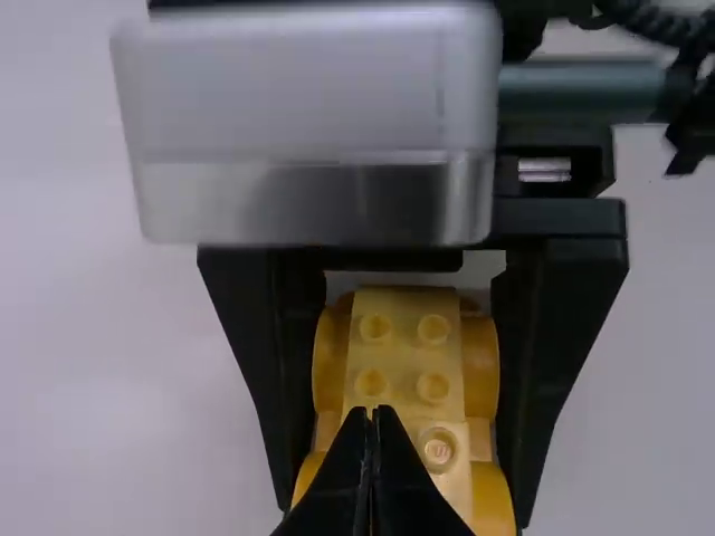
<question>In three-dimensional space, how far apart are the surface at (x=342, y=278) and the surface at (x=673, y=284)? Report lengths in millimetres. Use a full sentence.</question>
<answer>The segment joining the surface at (x=342, y=278) and the surface at (x=673, y=284) has a length of 133 millimetres.</answer>
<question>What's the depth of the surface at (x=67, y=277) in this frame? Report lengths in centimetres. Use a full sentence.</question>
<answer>The surface at (x=67, y=277) lies at roughly 19.1 centimetres from the camera.</answer>
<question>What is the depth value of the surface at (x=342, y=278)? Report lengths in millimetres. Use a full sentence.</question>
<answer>The surface at (x=342, y=278) appears at a camera distance of 162 millimetres.</answer>
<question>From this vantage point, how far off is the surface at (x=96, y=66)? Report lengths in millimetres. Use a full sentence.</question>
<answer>The surface at (x=96, y=66) is at a depth of 287 millimetres.</answer>
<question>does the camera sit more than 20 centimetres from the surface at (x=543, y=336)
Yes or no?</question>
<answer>No.</answer>
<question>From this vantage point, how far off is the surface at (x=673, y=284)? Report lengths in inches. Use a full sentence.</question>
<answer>The estimated depth of the surface at (x=673, y=284) from the camera is 6.9 inches.</answer>
